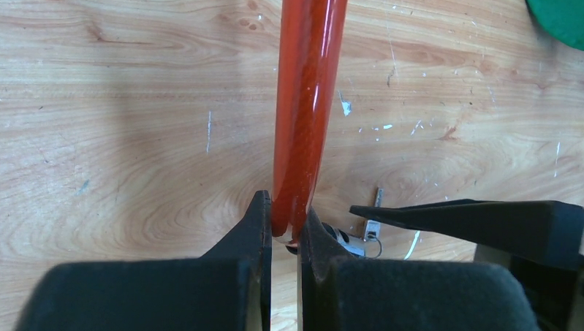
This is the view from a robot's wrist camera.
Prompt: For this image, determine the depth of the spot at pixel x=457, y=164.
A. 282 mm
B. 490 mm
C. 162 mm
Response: A

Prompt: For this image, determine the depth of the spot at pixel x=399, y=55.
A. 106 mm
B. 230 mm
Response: B

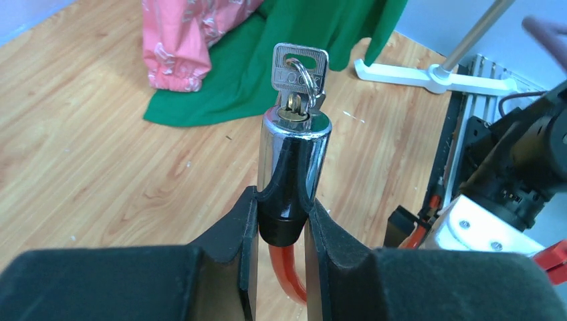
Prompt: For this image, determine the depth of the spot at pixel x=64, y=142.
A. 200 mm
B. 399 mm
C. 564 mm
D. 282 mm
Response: B

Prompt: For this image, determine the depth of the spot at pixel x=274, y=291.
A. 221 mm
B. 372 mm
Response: B

